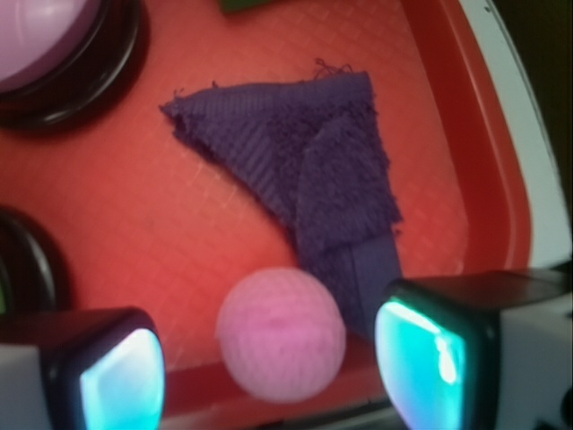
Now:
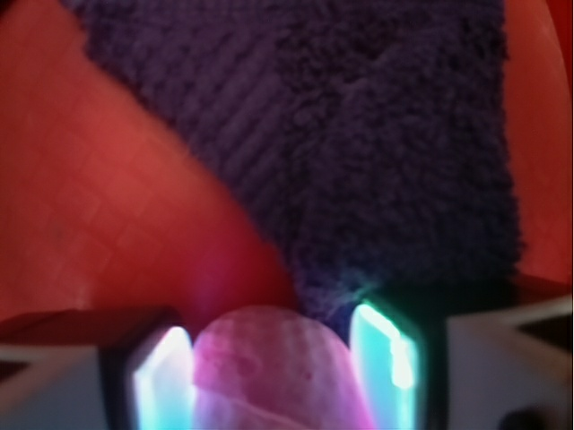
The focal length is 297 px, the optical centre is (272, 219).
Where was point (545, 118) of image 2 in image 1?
[419, 138]
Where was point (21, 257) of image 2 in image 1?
[139, 242]
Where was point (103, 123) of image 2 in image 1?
[185, 168]
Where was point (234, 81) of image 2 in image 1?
[250, 141]
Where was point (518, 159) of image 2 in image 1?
[406, 162]
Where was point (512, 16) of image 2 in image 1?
[390, 88]
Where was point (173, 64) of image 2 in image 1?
[223, 137]
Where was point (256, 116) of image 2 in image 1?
[261, 154]
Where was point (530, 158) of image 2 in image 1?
[413, 160]
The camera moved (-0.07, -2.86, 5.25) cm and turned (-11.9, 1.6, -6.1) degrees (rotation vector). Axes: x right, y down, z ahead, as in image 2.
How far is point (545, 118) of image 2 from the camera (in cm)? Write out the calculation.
Match in image 1: (419, 138)
Lens distortion: too large to triangulate
Estimated depth ~ 6.2 cm
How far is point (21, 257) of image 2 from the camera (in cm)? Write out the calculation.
Match in image 1: (139, 242)
Lens distortion: too large to triangulate
Estimated depth ~ 6.0 cm
